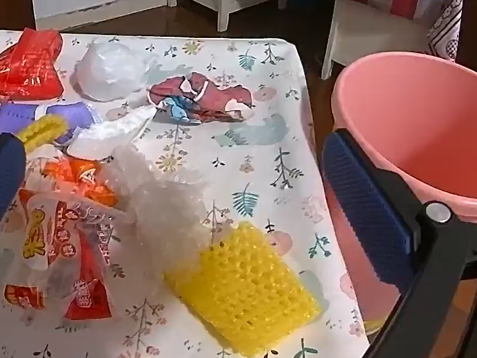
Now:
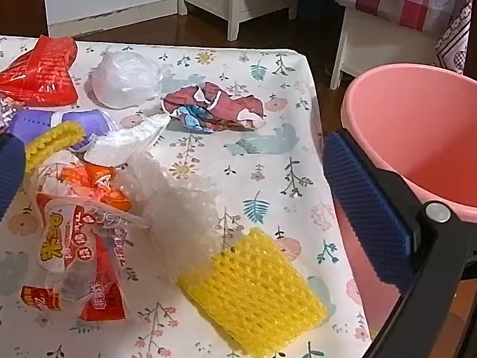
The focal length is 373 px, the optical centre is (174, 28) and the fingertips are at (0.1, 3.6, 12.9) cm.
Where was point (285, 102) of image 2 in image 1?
[274, 91]
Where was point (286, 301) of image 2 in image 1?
[277, 296]
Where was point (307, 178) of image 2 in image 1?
[297, 170]
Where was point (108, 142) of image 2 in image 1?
[91, 135]
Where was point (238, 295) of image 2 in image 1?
[227, 291]
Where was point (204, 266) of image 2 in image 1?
[192, 261]
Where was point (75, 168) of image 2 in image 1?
[59, 162]
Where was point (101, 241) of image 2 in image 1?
[85, 237]
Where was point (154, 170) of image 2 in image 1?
[139, 163]
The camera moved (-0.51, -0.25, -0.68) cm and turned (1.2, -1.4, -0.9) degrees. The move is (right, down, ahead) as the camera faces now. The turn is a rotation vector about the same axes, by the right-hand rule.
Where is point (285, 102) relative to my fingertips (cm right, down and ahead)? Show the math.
Match in image 1: (274, 91)
Lens distortion: small
With the camera's turn undone = (274, 91) rotated by (-1.2, 1.4, 0.9) degrees = (283, 101)
Disparity in x = 283 - 285 = -2 px, too small to triangulate
Depth ≈ 36.3 cm
Right of the camera ≈ 11.3 cm
Down from the camera ≈ 7.6 cm
From the fingertips = (right, down, depth) - fingertips = (11.3, 7.6, 36.3) - (0.1, 3.6, 12.9) = (11.2, 4.0, 23.4) cm
Between the fingers? no
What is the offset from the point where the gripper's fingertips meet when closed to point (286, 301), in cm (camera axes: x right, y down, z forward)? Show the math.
Match in image 1: (277, 296)
Lens distortion: too large to triangulate
Depth ≈ 15.8 cm
Right of the camera ≈ 6.2 cm
Down from the camera ≈ 15.1 cm
From the fingertips = (right, down, depth) - fingertips = (6.2, 15.1, 15.8) - (0.1, 3.6, 12.9) = (6.1, 11.5, 2.9) cm
Between the fingers? no
